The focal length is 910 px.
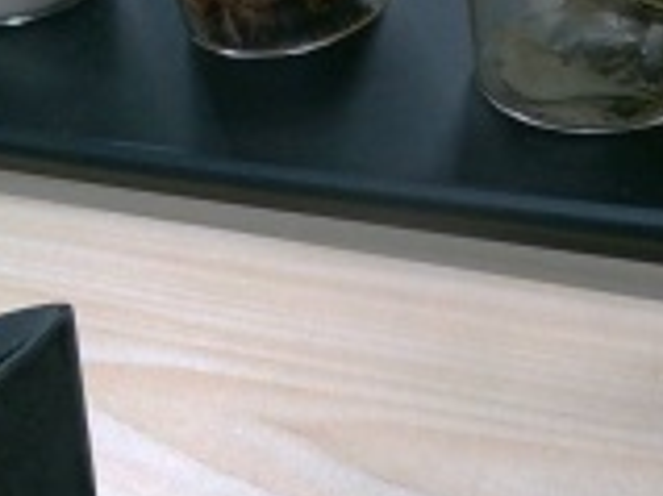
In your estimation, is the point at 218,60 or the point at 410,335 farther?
the point at 218,60

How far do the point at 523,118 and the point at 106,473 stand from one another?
0.12m

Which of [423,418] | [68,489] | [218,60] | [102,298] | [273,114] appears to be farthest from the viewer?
[218,60]

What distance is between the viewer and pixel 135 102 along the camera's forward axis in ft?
0.85

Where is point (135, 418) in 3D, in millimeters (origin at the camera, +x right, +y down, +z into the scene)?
(-38, 34, 183)

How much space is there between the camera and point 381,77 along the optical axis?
0.808 feet

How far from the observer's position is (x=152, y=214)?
9.17 inches

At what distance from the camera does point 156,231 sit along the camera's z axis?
22.7 cm

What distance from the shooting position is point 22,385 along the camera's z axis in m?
0.08

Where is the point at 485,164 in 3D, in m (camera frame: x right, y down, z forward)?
(0.036, -0.019, 0.209)

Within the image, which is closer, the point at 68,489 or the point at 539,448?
the point at 68,489

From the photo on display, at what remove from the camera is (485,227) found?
19.9 centimetres

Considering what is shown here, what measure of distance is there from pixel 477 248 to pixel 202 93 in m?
0.10

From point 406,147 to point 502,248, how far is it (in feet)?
0.12

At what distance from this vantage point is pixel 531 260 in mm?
195

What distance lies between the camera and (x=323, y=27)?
0.26 metres

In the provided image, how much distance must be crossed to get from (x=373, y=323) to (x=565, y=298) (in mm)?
40

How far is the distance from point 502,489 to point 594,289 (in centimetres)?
5.2

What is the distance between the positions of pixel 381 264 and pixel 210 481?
62 millimetres

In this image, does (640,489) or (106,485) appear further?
(106,485)

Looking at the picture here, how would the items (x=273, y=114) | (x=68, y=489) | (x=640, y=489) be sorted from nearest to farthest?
(x=68, y=489)
(x=640, y=489)
(x=273, y=114)

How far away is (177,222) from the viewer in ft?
0.75

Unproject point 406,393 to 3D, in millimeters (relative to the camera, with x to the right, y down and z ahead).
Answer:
(15, 28, 174)
